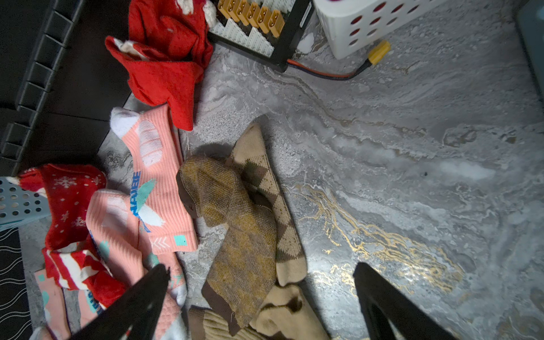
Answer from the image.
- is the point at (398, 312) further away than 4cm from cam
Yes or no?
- yes
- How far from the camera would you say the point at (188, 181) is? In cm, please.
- approximately 24.2cm
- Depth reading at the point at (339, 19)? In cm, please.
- approximately 12.0cm
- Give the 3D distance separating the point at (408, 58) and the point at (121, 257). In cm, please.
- approximately 41.6cm
